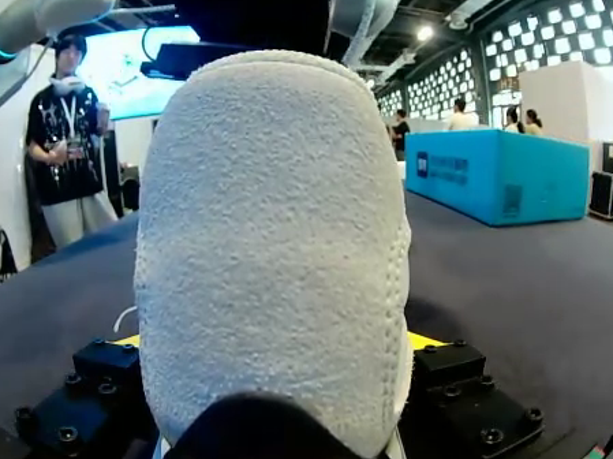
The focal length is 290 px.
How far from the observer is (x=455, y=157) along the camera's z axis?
0.45 meters

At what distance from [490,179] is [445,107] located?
6.74 metres

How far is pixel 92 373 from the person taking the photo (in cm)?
5.8

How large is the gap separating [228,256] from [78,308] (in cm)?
21.8

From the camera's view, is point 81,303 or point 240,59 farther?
point 81,303

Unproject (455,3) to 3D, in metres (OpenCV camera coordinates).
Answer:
(3.001, -4.260, 3.676)

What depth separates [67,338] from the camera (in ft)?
0.45

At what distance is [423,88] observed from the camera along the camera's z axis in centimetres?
590.1

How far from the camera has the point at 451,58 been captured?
5603 millimetres

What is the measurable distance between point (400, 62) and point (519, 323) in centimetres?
733.2

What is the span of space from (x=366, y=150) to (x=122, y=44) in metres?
2.15

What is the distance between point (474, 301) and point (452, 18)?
20.834ft

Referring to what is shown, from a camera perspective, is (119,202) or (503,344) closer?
(503,344)

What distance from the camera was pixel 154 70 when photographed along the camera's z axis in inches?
4.95

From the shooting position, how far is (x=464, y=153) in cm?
41.9

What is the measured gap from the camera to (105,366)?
61mm

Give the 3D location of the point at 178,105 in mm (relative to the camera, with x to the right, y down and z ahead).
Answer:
(-29, -29, 57)

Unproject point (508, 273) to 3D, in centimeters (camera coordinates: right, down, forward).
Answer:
(19.2, 4.3, 22.1)

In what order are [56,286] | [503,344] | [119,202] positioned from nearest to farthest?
[503,344] < [56,286] < [119,202]

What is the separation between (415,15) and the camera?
4433mm

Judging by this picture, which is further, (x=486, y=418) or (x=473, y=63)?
(x=473, y=63)

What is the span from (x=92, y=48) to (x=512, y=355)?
90.31 inches

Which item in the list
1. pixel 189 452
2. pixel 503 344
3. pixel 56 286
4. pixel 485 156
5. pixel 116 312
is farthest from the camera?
pixel 485 156
